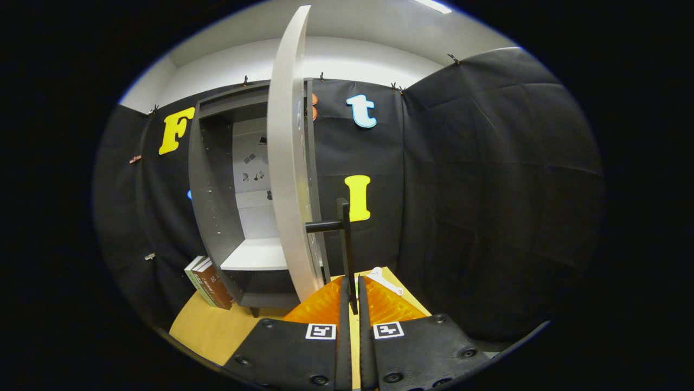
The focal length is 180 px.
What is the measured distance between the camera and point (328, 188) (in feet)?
3.320

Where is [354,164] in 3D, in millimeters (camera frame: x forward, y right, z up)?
(1029, 21, 256)

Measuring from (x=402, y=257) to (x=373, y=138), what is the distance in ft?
3.521

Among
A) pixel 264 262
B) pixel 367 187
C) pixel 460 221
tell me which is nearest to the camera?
pixel 264 262

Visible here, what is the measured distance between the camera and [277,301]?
1.665 feet

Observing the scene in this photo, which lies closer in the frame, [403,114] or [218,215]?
[218,215]

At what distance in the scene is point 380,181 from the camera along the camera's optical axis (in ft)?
3.657

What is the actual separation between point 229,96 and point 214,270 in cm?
73.1

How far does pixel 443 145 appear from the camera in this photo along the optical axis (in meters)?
0.818

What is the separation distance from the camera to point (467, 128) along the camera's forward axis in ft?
2.051

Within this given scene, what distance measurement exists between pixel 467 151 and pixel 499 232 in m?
0.444

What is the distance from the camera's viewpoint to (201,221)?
1.241 feet

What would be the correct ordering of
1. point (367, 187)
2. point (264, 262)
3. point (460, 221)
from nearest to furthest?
point (264, 262), point (460, 221), point (367, 187)

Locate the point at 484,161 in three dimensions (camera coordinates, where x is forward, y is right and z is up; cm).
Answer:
(59.2, 57.5, 20.4)

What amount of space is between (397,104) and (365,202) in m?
0.816

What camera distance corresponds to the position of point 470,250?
72.4 cm

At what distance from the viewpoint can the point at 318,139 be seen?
0.927m

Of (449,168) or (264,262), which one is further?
(449,168)

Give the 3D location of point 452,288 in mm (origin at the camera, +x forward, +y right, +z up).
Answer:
(825, 612, -589)

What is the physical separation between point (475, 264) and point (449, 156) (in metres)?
0.653

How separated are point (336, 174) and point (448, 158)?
0.631 m

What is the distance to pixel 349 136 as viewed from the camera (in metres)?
0.976

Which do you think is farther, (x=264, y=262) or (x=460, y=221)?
(x=460, y=221)
